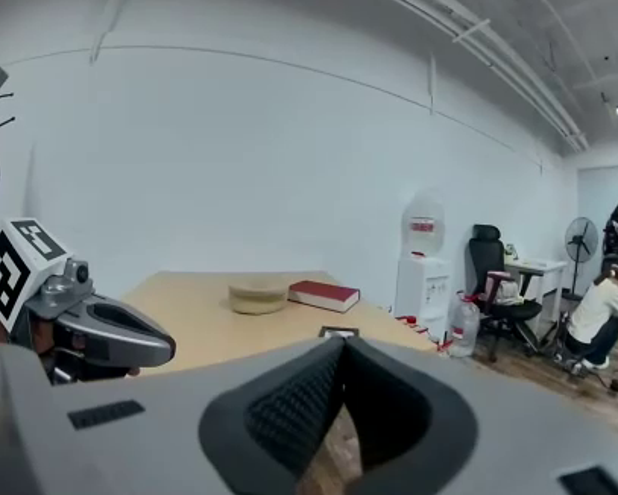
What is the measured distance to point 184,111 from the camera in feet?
3.908

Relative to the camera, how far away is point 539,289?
1624 mm

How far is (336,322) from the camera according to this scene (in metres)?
0.762

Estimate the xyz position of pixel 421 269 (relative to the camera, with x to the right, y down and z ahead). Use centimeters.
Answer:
(77.7, 16.5, 147.2)

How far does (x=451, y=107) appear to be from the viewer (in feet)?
5.652

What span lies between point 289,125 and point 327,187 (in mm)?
485

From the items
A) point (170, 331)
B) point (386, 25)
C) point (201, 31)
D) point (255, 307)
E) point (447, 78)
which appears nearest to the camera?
point (170, 331)

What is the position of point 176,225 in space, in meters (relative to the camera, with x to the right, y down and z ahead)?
(-0.782, -0.118, 1.283)

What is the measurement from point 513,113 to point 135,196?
4.183 meters

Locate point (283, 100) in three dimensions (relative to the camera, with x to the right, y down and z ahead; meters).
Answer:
(-0.194, -0.955, 1.337)

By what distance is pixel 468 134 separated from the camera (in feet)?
5.969

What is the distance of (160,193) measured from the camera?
1.230m

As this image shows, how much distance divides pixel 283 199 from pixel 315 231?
296mm

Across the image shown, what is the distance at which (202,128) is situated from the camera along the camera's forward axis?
1239 millimetres

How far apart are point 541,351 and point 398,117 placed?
2456mm

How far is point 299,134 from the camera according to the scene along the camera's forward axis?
4.590 feet

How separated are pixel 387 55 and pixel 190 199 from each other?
191.9 cm

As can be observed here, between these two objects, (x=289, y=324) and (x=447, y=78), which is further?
(x=447, y=78)

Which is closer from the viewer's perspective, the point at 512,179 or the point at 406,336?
the point at 406,336

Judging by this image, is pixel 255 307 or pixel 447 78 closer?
pixel 255 307

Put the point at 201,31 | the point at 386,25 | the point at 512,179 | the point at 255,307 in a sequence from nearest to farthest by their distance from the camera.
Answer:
the point at 255,307 → the point at 201,31 → the point at 386,25 → the point at 512,179

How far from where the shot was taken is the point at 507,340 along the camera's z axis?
1.777m

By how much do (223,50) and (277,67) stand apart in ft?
1.238
